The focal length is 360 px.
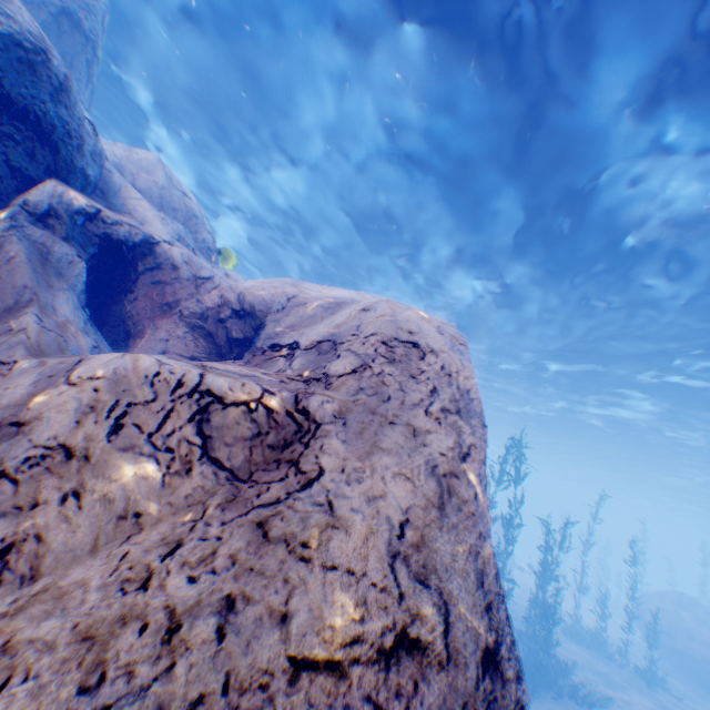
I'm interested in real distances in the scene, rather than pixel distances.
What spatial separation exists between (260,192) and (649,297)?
15298 millimetres

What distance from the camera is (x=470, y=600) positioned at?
6.67 ft

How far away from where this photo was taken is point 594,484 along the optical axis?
1897 inches

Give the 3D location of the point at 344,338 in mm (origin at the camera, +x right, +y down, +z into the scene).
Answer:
(-109, -166, 3672)

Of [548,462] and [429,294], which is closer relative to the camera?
[429,294]

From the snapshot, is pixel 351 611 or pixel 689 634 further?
pixel 689 634

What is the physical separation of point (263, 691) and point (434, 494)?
1.32 m

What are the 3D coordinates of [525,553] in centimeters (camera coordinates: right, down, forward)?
(3190, 3709, 6650)

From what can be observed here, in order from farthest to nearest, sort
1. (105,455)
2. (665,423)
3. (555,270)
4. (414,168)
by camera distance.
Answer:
(665,423)
(555,270)
(414,168)
(105,455)

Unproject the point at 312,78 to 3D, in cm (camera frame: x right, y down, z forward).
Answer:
(-114, -738, 946)

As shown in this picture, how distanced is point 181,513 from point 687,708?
72.3 feet

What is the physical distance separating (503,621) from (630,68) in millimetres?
9750

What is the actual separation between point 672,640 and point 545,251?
22080 millimetres

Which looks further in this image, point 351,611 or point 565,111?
point 565,111

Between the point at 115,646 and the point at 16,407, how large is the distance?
1.61 m

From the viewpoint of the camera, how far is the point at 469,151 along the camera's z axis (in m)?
9.77

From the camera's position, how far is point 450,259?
47.3 feet

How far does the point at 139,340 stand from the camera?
4879 mm

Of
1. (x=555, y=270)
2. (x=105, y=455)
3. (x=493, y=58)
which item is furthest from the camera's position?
(x=555, y=270)

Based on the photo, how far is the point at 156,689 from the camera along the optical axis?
4.31 feet

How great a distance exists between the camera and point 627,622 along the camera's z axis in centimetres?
1580

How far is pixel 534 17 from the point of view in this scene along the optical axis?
6.75 m

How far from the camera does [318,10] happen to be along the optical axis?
795 centimetres
